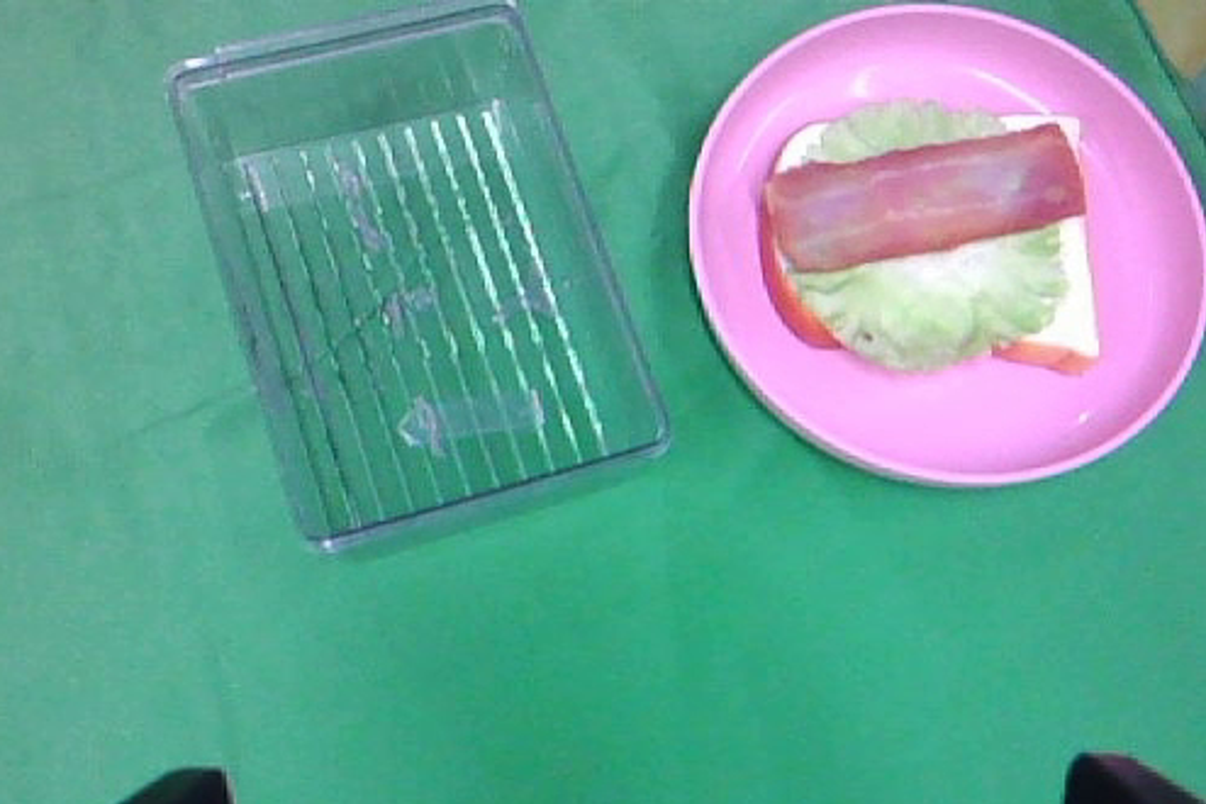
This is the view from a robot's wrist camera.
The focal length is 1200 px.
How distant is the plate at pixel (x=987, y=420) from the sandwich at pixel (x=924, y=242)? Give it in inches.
3 inches
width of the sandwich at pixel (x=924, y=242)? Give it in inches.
5 inches
